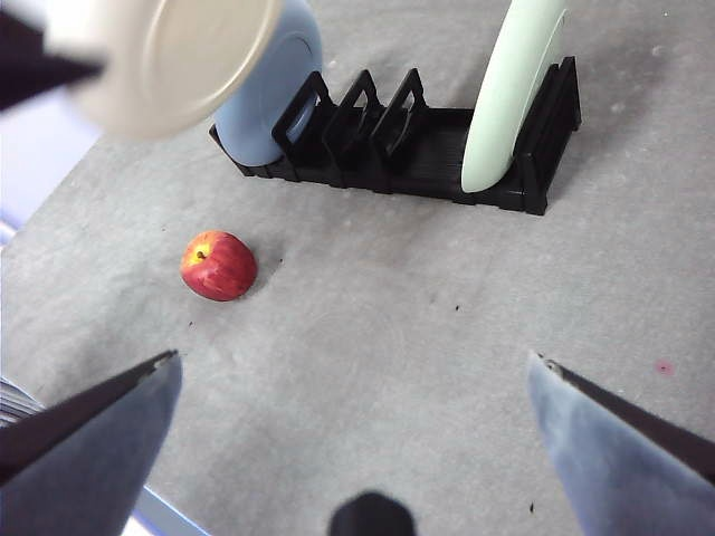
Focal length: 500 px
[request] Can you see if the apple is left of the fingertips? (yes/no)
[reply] Yes
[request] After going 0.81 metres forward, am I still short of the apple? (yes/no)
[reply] No
